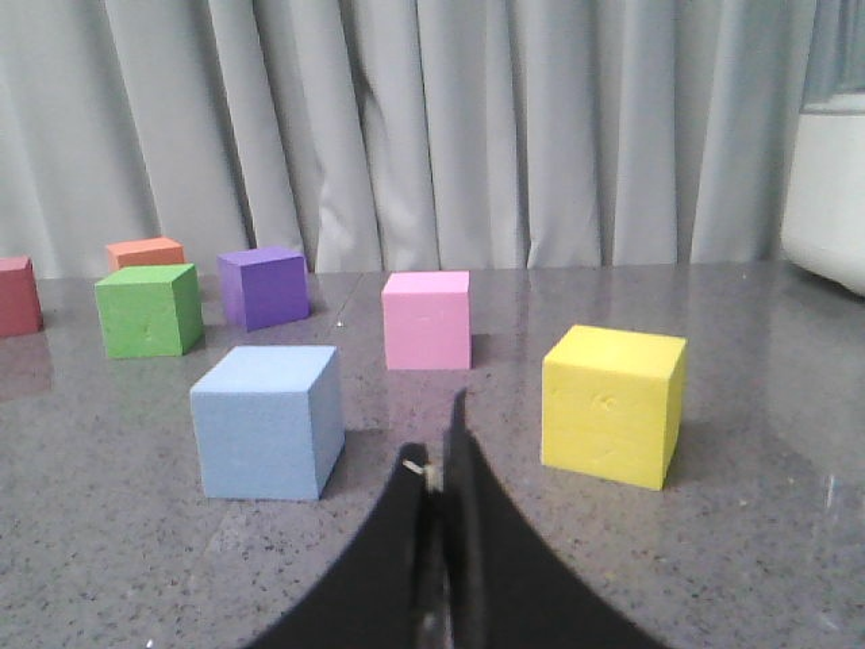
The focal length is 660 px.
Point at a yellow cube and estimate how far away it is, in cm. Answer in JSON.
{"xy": [614, 384], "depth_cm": 32.5}
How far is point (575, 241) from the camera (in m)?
0.772
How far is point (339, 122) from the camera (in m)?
0.743
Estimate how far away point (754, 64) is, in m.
0.704
